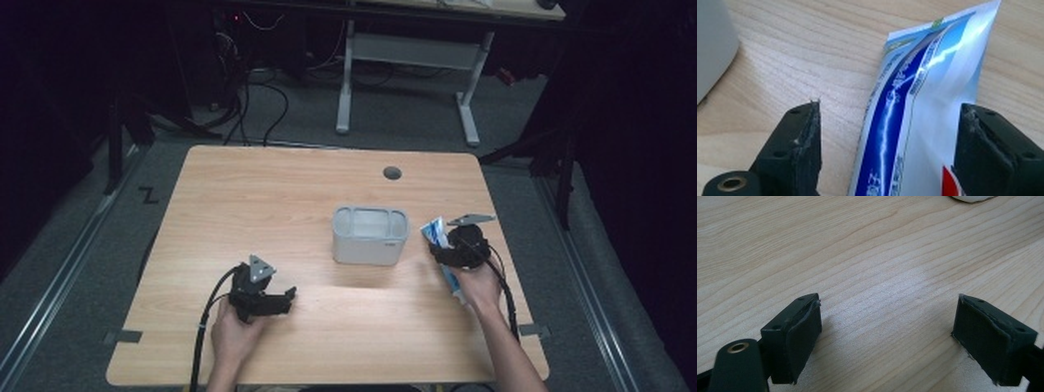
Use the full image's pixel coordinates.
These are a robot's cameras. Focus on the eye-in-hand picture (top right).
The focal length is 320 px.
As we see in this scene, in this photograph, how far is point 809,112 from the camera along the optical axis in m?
0.096

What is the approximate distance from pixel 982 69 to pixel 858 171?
9.6cm

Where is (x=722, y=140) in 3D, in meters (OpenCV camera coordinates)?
(-0.066, 0.019, 0.141)

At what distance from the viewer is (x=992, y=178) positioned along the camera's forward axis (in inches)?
3.10

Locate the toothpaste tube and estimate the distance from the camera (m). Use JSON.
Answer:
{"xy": [913, 162], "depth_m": 0.108}

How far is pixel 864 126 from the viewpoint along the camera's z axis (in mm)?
114

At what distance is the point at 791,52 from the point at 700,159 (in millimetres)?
66

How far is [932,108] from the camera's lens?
0.399 ft

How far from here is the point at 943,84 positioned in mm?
123

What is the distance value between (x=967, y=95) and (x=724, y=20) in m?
0.105

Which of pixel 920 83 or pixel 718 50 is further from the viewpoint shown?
pixel 718 50

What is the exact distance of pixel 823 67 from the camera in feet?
0.530

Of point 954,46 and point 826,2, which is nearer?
point 954,46

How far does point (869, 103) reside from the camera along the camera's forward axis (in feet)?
0.397

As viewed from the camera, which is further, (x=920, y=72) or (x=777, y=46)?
(x=777, y=46)

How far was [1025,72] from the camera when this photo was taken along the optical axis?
0.554 ft

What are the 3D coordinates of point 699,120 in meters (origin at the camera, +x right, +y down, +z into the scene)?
(-0.078, 0.010, 0.144)
